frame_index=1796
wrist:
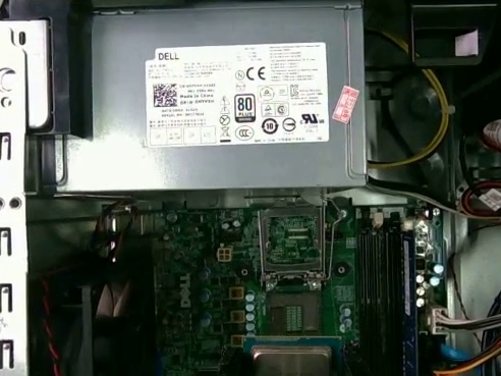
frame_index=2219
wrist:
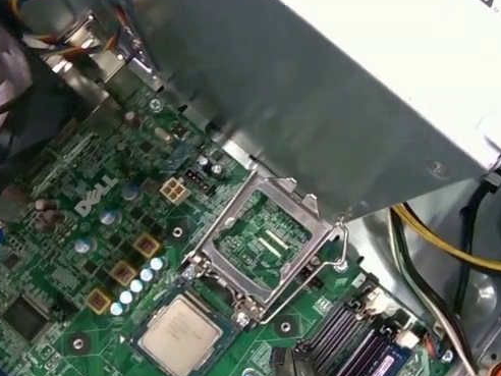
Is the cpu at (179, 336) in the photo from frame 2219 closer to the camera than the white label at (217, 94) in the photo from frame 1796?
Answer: no
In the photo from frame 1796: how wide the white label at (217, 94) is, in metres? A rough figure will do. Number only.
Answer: 0.04
